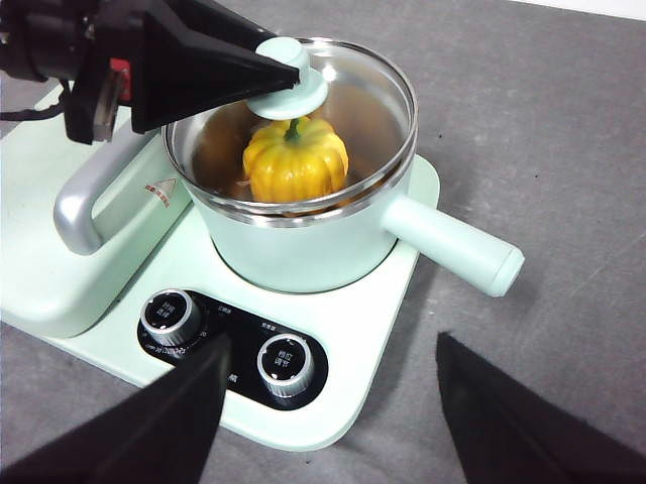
Q1. To widen the gap between the pot handle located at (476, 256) and the yellow pumpkin by nudging only the yellow pumpkin, which side of the yellow pumpkin do you touch, right or left, in the camera's view?
A1. Right

Q2. Shifting the yellow pumpkin which way, right or left in the camera view, would widen the horizontal gap between it and the pot handle?
A2. Left

